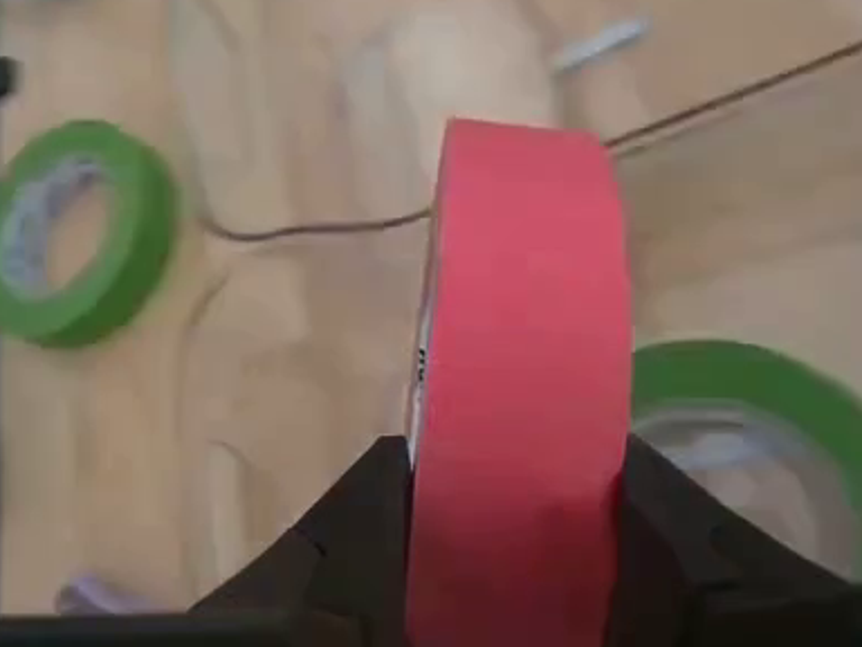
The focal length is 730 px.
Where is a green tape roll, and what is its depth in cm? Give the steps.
Location: (68, 315)
Edge pixels: (40, 342), (111, 126)
Size in the image = √((111 - 40)² + (342 - 126)²) = 227 px
Real size ≈ 11.9 cm
Distance from the camera = focal length · real size / size in the image = 730 · 11.9 / 227 = 38.3 cm
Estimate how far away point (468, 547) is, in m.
0.08
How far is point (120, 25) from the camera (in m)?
0.45
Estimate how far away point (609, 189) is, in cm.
10.0
